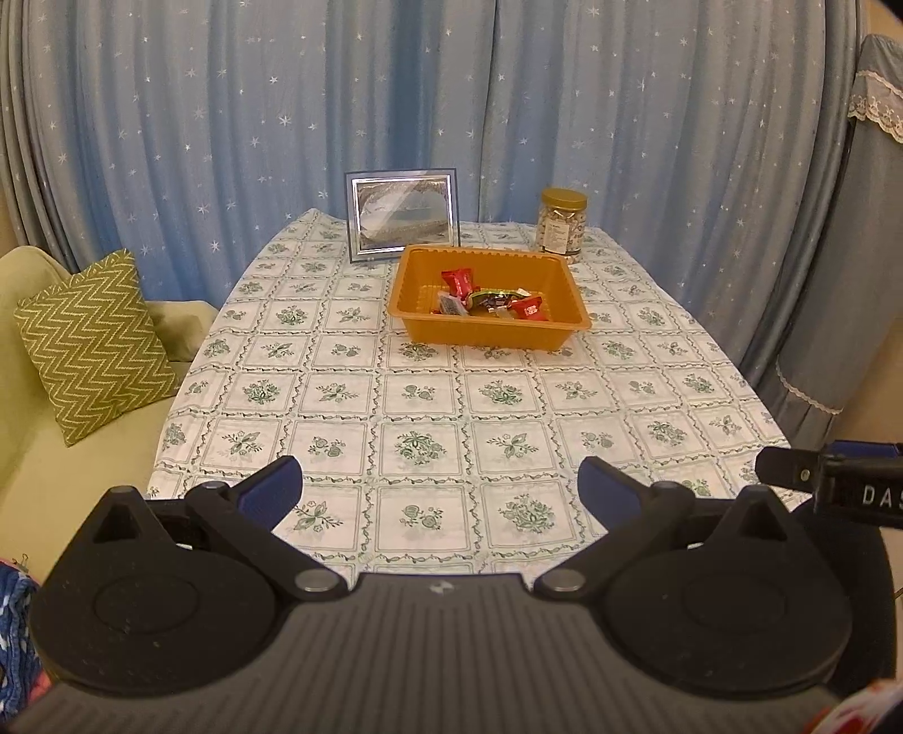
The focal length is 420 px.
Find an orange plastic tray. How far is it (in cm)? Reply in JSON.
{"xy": [543, 274], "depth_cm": 69.0}
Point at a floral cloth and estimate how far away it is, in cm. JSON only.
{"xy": [440, 459], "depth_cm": 42.9}
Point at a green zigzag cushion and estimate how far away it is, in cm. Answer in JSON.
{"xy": [92, 343], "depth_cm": 75.5}
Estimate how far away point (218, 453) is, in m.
0.413
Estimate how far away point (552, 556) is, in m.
0.339
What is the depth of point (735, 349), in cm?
133.0
